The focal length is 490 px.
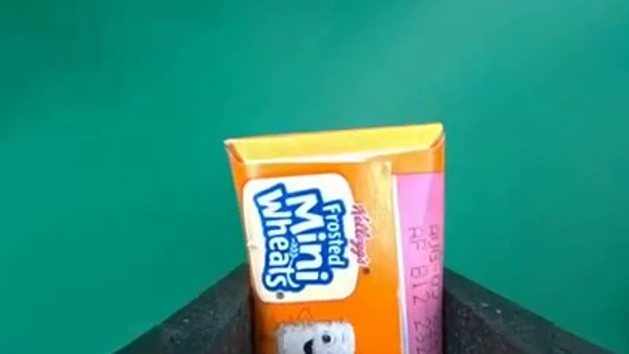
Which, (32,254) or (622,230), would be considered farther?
(622,230)

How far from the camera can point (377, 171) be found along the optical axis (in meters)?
0.08

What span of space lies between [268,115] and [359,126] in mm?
59

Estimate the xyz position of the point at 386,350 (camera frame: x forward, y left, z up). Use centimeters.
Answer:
(8.4, -1.3, -3.1)

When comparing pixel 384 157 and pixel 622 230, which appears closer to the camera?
pixel 384 157

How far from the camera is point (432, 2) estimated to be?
13.02 inches

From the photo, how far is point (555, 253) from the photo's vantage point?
0.34 m

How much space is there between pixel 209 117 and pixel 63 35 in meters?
0.10

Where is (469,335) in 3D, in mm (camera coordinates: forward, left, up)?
(82, -27, -27)

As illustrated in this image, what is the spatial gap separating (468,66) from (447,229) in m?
0.11

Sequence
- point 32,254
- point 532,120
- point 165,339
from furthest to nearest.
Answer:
point 532,120 > point 32,254 > point 165,339

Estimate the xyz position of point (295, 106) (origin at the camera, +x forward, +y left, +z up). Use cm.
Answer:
(31.0, 1.3, 4.4)

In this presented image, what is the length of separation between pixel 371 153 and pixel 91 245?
0.25 meters

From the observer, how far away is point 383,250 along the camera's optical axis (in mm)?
84

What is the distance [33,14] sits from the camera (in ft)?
0.94

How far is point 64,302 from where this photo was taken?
0.28 meters

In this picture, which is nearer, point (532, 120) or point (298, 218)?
point (298, 218)

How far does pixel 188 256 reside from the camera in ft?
0.96

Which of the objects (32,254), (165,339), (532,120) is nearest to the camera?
(165,339)

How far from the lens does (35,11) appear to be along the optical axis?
0.942ft

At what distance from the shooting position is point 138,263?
0.29 meters

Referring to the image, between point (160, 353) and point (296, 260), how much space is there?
2.9cm

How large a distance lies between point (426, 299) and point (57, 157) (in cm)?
26.6
